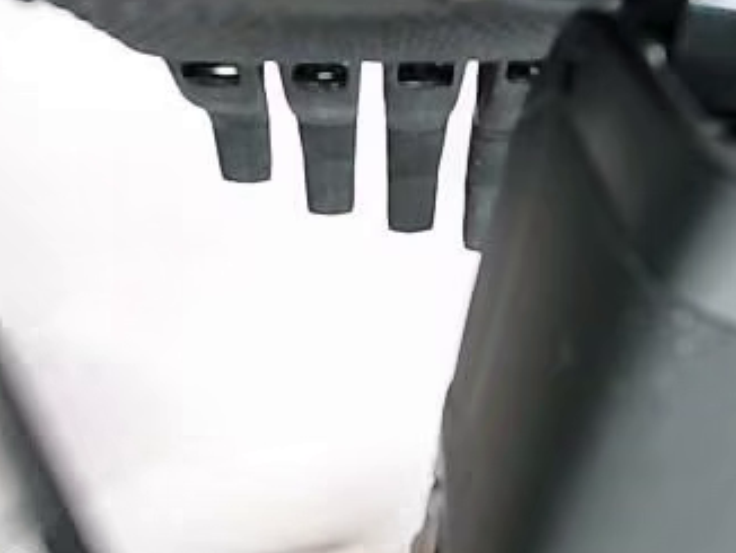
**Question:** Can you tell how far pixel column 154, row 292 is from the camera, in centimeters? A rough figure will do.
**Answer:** It's roughly 77 cm from the lens.

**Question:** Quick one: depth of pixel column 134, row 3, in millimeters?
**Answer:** Depth: 67 mm.

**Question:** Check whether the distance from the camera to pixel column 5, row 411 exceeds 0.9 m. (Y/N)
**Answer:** N.

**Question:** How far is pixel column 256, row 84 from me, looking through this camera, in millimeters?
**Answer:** Looks like 119 mm.

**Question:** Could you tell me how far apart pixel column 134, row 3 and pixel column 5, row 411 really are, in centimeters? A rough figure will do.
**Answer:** About 61 cm.

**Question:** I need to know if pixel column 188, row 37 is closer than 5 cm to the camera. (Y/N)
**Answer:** N.

